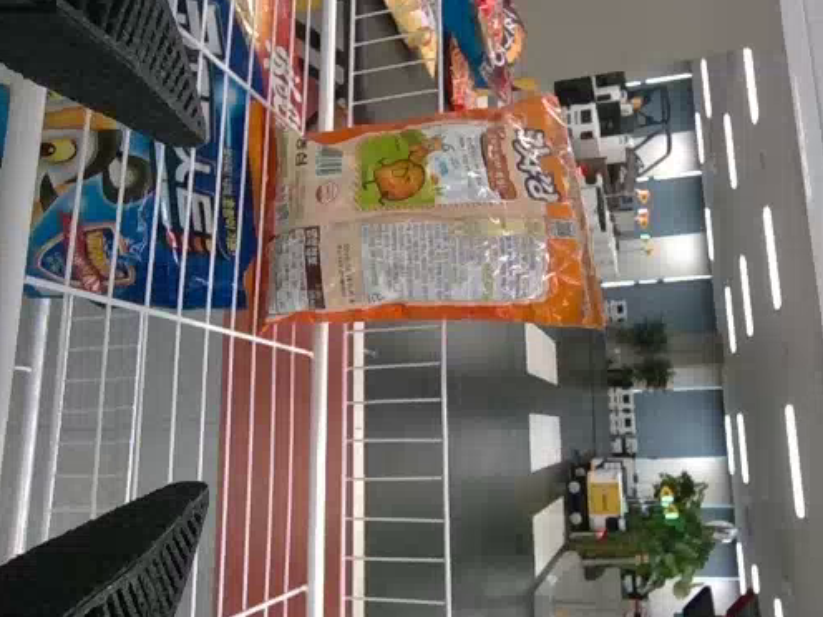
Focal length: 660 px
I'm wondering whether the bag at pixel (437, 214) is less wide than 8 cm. No
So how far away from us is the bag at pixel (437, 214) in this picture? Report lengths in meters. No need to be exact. Approx. 0.41 m
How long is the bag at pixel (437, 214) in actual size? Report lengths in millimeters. Approx. 203 mm
